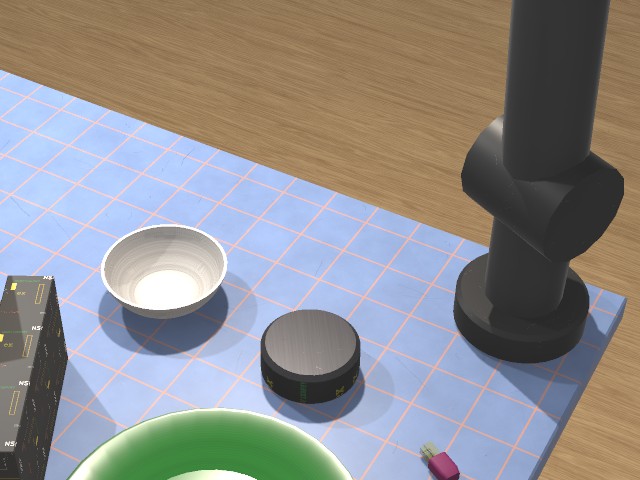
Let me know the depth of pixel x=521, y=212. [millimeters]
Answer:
approx. 978 millimetres
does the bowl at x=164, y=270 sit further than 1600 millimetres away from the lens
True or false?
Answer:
false
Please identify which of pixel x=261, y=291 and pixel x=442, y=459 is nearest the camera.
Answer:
pixel x=442, y=459
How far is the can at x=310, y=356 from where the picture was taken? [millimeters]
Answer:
approx. 1031 millimetres
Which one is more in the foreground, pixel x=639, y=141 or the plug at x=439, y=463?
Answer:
the plug at x=439, y=463
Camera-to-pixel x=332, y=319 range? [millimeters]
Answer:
approx. 1064 millimetres
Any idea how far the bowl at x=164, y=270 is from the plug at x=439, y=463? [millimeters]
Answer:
approx. 331 millimetres
